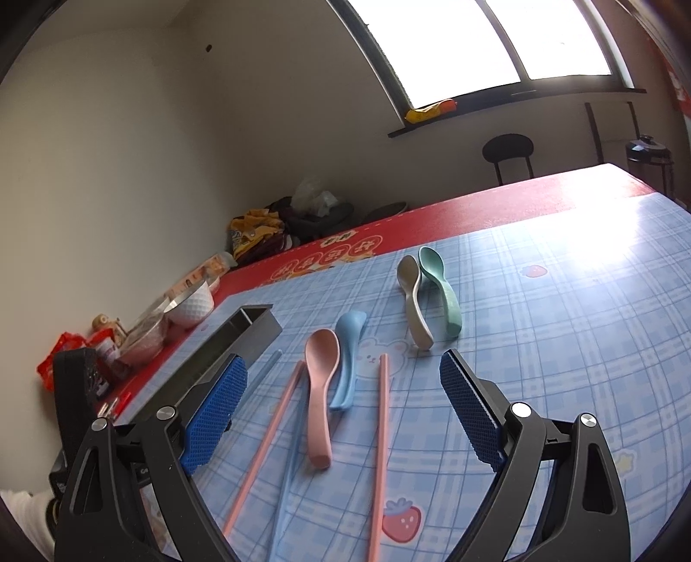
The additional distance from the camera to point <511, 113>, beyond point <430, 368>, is 24.4 inches.
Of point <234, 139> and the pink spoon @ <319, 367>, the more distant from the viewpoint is point <234, 139>.
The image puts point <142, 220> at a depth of 32.4 inches.
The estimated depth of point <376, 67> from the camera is 37.4 inches.
